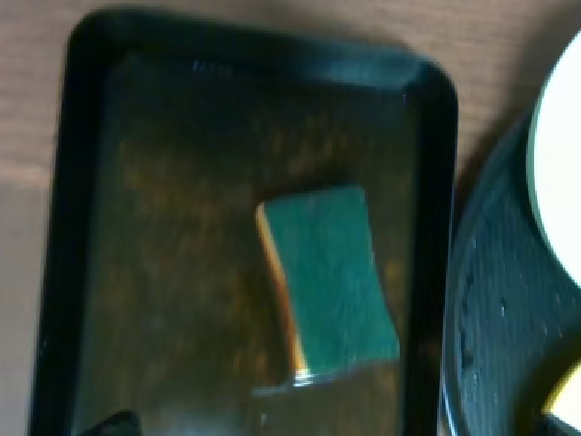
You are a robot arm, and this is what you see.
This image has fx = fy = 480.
Determine if the sponge near column 313, row 223 sits right or left of the rectangular black tray near column 221, row 117 in the picture.
Answer:
right
Up or down in the image: which way must the sponge near column 313, row 223 move to reach the rectangular black tray near column 221, row 117?
Answer:
up
Is the width of the sponge near column 313, row 223 smaller than 3 cm? Write 1 for yes and 0 for no.
Answer:
0
